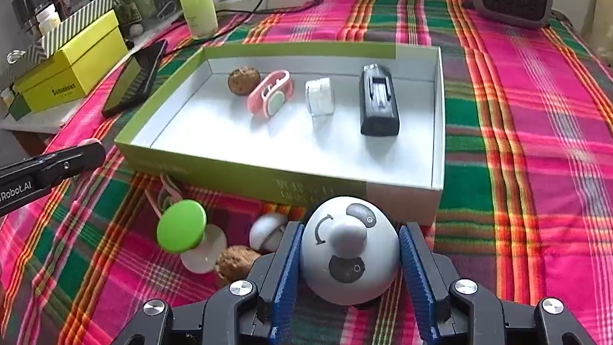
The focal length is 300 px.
Suppose the photo is turned upside down. Does the pink clip end up nearer the bottom than the walnut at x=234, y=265?

Yes

Would it be correct to say the pink clip sits farther from the lens than the white panda-faced dome?

Yes

If the photo is revealed on screen with an upward wipe, which of the walnut or the pink clip shows up first?

The walnut

If the walnut is pushed straight away from the white panda-faced dome, which way does the walnut slide in the image, left or right?

Left

If a depth cutoff kept only the closer of the walnut and the pink clip, would the walnut be kept?

Yes

Moving leftward in the image from the walnut, is the gripper heading toward or away from the white panda-faced dome?

Away from

